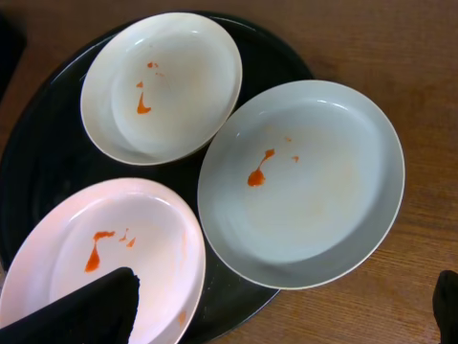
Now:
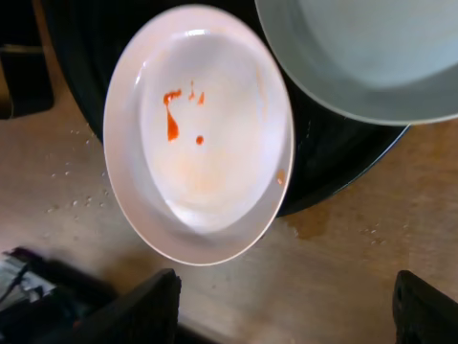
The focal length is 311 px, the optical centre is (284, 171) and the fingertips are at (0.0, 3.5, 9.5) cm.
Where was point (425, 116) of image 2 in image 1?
[291, 285]
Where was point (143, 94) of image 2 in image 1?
[75, 228]
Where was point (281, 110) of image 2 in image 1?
[196, 264]
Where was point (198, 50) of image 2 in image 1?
[141, 208]
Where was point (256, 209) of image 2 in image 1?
out of view
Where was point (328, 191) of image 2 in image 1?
[216, 333]
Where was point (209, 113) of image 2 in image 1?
[134, 255]
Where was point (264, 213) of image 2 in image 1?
out of view
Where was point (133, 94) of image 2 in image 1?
[65, 227]
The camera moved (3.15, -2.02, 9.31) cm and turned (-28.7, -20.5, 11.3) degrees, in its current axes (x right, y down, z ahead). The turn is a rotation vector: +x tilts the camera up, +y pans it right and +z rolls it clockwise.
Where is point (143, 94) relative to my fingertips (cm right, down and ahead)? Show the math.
In image 1: (75, 228)
Lens distortion: small
Corrected for the turn = (75, 228) rotated by (28.7, 20.5, -11.3) degrees = (208, 96)
Shift in x = 208 - 143 = 65 px
Pixels from centre = 208 - 284 = -76 px
Depth = (focal length * move right - pixels from centre * move ahead) / shift = (311 * 3.15 - (-76) * 9.31) / 65 = (979.65 - (-707.56)) / 65 = 1687.21 / 65 = 26.0 cm
Right of the camera = (x - centre x) * depth / focal length = (143 - 284) * 26.0 / 311 = -11.8 cm
Down from the camera = (y - centre y) * depth / focal length = (94 - 171) * 26.0 / 311 = -6.4 cm
From the fingertips = (right, down, depth) - fingertips = (-11.8, -6.4, 26.0) - (0.0, 3.5, 9.5) = (-11.8, -9.9, 16.5) cm
Between the fingers? no
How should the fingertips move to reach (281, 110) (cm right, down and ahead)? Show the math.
In image 1: (196, 264)
Lens distortion: small
Corrected for the turn = (196, 264) rotated by (28.7, 20.5, -11.3) degrees = (315, 107)
Shift in x = 315 - 281 = 34 px
Pixels from centre = 315 - 284 = 31 px
Depth = (focal length * move right - pixels from centre * move ahead) / shift = (311 * 3.15 - 31 * 9.31) / 34 = (979.65 - 288.61) / 34 = 691.04 / 34 = 20.3 cm
Right of the camera = (x - centre x) * depth / focal length = (281 - 284) * 20.3 / 311 = -0.2 cm
Down from the camera = (y - centre y) * depth / focal length = (110 - 171) * 20.3 / 311 = -4.0 cm
From the fingertips = (right, down, depth) - fingertips = (-0.2, -4.0, 20.3) - (0.0, 3.5, 9.5) = (-0.2, -7.5, 10.8) cm
Between the fingers? no
